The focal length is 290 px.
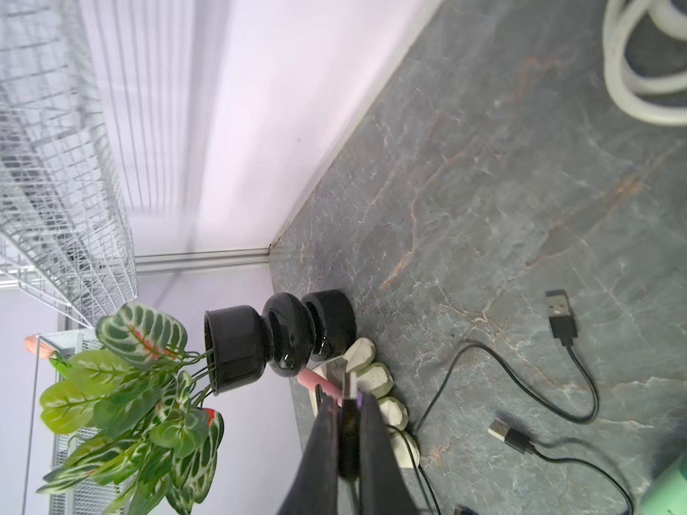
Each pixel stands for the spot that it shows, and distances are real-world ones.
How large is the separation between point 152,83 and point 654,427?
19.12 inches

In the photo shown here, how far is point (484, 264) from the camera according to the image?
0.237 metres

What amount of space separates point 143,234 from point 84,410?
15.89 inches

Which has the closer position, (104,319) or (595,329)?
(595,329)

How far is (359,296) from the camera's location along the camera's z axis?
1.288 ft

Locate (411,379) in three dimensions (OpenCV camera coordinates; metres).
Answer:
(0.074, 0.124, 0.319)

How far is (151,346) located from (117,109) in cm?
25.2

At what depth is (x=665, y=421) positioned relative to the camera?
157 mm

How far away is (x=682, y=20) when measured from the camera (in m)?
0.140

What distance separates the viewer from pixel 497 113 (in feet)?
0.719

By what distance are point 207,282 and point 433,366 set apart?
1.906ft

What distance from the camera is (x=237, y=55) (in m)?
0.305

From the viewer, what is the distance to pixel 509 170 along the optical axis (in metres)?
0.215

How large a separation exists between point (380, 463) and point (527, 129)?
0.223 m

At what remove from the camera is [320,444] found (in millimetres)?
73

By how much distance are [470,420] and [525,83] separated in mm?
258

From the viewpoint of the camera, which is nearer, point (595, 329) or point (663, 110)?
point (663, 110)

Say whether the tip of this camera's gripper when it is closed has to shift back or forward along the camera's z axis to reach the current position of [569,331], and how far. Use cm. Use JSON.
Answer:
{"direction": "forward", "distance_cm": 9.0}

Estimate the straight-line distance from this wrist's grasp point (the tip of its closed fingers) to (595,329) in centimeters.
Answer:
17.5

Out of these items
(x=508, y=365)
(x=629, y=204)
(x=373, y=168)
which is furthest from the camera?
(x=373, y=168)

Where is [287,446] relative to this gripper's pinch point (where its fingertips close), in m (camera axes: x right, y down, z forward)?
(-0.122, 0.333, 0.540)

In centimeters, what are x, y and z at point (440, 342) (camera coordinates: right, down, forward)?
(9.4, 7.6, 28.1)

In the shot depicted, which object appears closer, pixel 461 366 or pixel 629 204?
pixel 629 204

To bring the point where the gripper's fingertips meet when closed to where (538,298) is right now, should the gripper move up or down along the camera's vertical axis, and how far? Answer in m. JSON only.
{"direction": "up", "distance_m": 0.022}

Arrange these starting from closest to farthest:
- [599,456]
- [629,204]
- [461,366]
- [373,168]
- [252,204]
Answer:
1. [629,204]
2. [599,456]
3. [461,366]
4. [373,168]
5. [252,204]

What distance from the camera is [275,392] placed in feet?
2.168

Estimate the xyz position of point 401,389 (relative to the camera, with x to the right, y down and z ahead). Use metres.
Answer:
(0.067, 0.140, 0.334)
